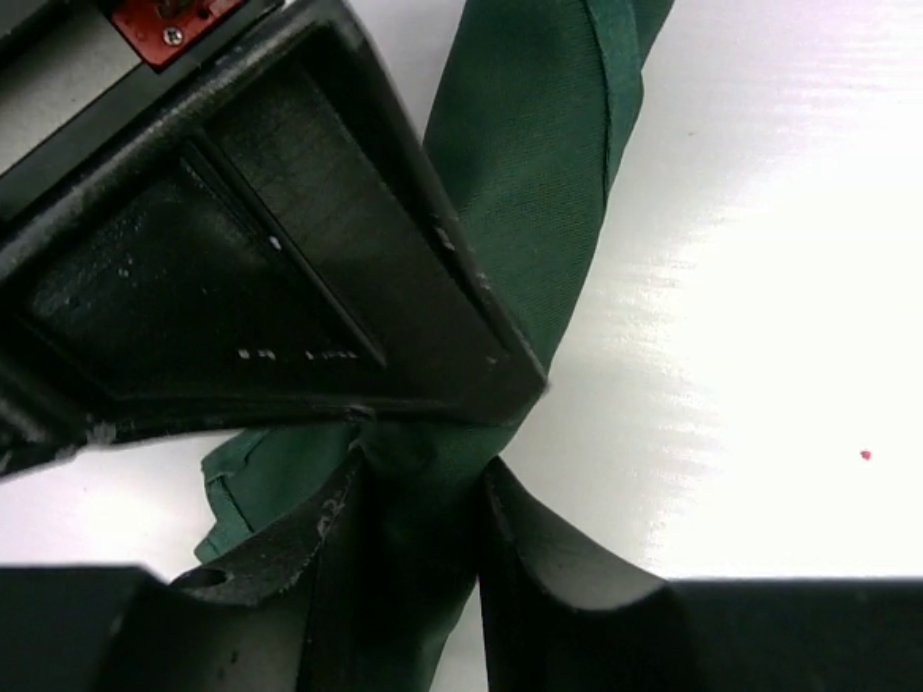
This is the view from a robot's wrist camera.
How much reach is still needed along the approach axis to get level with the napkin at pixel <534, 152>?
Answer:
0.035m
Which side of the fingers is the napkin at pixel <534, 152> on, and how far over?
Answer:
0.024m right
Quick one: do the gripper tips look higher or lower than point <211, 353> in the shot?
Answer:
lower
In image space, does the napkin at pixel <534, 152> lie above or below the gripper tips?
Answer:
above
